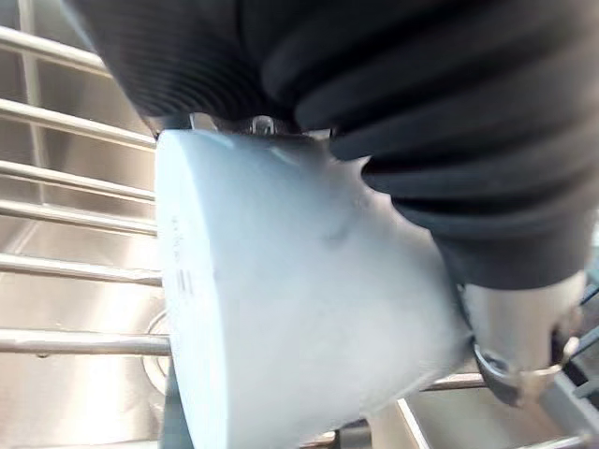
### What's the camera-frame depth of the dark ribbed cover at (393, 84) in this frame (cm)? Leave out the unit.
4.6

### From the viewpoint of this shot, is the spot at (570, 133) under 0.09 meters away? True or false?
True

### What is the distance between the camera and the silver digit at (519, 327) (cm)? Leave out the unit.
7.1

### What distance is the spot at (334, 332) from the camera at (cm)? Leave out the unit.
6.2

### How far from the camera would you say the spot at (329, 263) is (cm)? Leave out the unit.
6.3

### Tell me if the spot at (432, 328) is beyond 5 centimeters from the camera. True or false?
True

